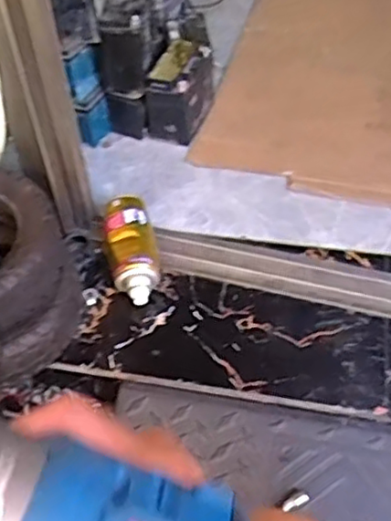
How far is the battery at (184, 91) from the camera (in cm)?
118.5
